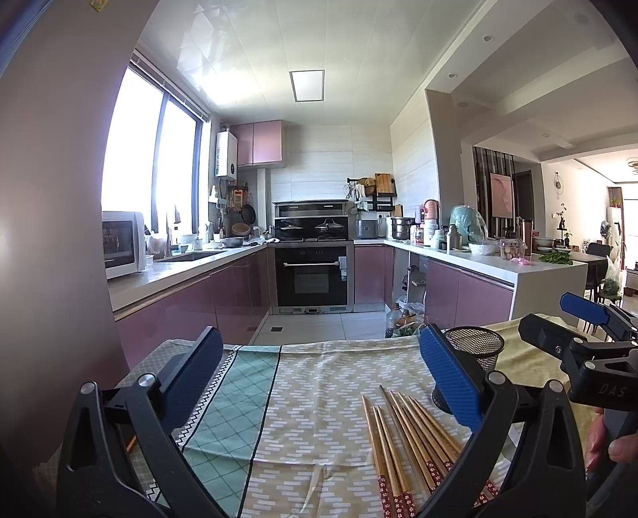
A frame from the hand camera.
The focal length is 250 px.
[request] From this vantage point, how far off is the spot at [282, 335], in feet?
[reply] 6.8
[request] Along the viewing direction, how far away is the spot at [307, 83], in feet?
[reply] 6.0
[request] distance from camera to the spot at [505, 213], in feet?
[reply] 9.7
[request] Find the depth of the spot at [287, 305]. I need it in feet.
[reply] 8.5
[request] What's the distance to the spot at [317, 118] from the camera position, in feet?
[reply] 8.7
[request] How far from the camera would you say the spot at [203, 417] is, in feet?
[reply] 0.8
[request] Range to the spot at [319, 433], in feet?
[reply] 0.8
